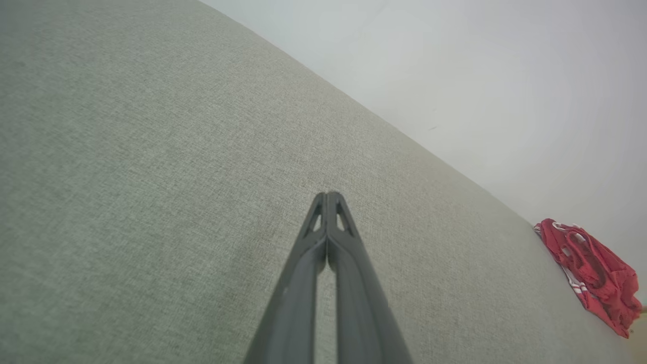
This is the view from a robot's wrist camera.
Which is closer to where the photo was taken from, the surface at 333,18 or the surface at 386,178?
The surface at 386,178

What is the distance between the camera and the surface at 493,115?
23.2 inches

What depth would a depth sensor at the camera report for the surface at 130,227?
5.3 inches

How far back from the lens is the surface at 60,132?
5.6 inches

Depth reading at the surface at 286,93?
11.6 inches

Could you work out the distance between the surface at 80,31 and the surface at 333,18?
18.0 inches

